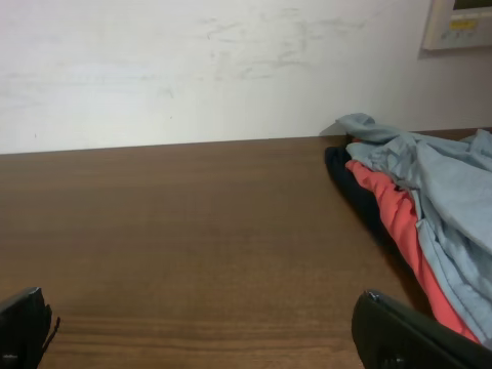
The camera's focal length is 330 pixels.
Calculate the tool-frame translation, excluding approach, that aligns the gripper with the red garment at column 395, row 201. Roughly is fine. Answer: 21 centimeters to the right, 9 centimeters down
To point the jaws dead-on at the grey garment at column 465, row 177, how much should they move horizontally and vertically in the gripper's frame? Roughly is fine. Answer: 27 centimeters to the right, 7 centimeters down
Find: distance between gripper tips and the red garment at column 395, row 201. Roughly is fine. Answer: 33 centimeters
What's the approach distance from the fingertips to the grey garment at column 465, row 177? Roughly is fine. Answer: 24 centimeters
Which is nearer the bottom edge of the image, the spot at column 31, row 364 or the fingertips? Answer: the spot at column 31, row 364
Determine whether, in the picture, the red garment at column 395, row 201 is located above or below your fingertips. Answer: above
